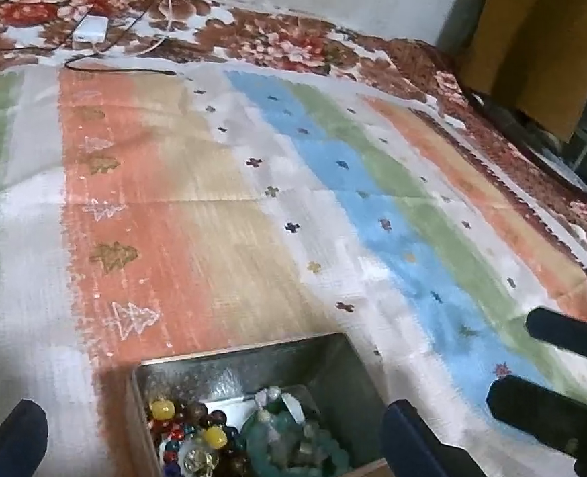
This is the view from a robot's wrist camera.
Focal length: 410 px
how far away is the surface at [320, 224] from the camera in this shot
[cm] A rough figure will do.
46 centimetres

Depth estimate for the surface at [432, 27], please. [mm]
1324 millimetres

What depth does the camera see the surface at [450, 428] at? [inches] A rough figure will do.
12 inches

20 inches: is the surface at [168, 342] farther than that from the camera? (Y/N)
N

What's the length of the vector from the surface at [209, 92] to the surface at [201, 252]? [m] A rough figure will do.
0.40 metres

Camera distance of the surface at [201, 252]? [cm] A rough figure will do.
37 centimetres

